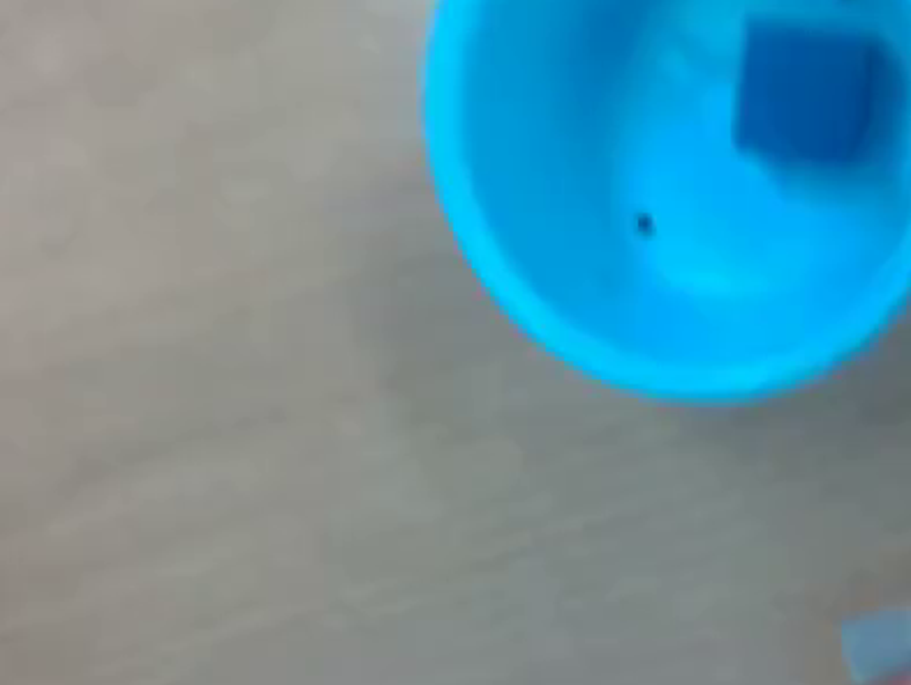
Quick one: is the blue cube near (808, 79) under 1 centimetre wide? No.
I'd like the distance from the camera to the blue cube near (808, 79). I'd say 28.7 centimetres.
